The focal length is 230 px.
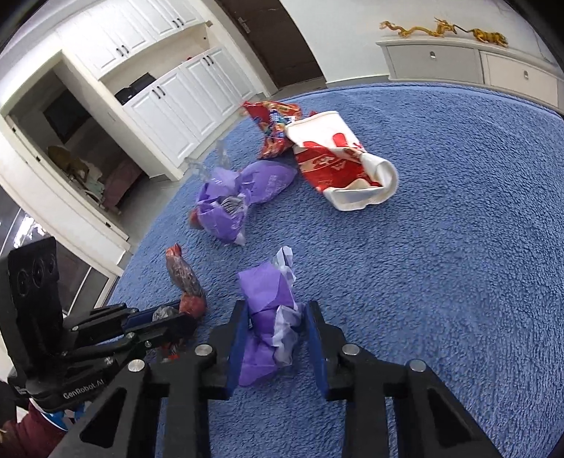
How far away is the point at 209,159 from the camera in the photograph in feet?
1.207

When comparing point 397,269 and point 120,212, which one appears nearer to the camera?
point 397,269

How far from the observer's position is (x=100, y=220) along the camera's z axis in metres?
1.457

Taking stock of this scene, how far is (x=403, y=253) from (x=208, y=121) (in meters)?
2.366

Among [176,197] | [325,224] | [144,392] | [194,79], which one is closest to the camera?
[144,392]

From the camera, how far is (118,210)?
2653 mm

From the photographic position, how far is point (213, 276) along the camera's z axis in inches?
7.40

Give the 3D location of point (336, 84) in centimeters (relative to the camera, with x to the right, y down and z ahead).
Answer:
(45.8, -121.5, 156.9)

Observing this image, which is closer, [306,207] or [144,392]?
[144,392]

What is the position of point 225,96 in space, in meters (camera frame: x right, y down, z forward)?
(-0.602, -1.481, 2.129)

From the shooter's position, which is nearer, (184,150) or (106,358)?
(106,358)

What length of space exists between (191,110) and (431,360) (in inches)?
93.45

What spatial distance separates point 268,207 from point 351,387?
0.172m

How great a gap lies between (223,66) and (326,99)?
97.02 inches

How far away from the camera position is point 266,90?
2.357 metres

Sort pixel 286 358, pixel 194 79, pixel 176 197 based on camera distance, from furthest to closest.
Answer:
pixel 194 79
pixel 176 197
pixel 286 358

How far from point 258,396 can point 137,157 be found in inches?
101.77

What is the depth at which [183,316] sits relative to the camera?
5.34 inches

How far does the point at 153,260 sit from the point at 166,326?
16.1 centimetres

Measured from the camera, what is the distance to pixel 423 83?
0.233m

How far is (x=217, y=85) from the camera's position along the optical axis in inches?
79.41

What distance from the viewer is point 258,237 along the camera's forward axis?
0.625 feet

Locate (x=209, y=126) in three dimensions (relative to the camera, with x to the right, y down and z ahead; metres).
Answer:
(-0.730, -1.064, 2.057)
